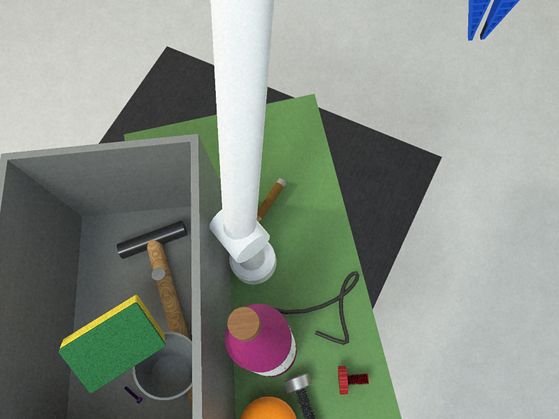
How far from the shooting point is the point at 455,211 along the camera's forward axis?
1.589 meters

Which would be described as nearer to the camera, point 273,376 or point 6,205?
point 6,205

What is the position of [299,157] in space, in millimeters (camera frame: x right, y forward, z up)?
(34, 855, 90)

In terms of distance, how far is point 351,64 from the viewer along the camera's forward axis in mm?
1816

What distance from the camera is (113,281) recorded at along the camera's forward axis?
798 mm

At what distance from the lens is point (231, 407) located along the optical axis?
0.691 metres

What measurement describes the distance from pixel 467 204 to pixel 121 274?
46.42 inches

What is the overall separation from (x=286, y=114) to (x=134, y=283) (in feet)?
1.283

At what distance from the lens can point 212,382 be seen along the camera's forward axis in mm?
578

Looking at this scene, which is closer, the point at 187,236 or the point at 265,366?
the point at 265,366

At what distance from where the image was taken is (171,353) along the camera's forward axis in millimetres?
713

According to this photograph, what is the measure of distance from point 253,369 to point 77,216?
44.1 cm

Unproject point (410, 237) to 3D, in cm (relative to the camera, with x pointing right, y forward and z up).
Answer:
(41.6, 157.0, -9.0)

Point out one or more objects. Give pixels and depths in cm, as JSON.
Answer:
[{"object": "marker", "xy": [270, 199], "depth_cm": 81.6}, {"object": "bolt", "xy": [349, 379], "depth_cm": 69.9}, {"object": "bottle", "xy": [260, 340], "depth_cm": 50.8}]

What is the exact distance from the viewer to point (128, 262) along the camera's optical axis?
808 millimetres

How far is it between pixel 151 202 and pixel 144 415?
0.323m

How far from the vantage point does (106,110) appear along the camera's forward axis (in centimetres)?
182.4
